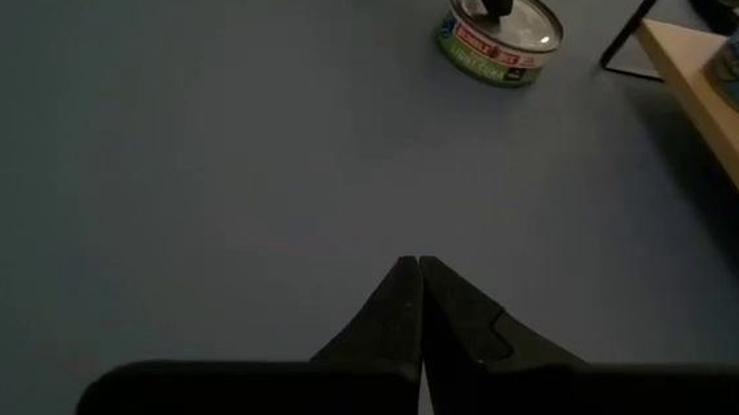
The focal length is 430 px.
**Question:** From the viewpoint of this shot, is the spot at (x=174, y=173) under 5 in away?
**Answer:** No.

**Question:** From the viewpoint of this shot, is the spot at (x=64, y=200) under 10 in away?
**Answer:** Yes.

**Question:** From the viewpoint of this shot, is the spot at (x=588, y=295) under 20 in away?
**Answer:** Yes.

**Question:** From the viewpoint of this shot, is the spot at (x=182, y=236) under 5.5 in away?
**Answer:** No.

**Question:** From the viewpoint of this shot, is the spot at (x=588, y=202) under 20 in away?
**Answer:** Yes.

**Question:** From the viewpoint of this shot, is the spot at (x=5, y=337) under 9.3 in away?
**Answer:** Yes.

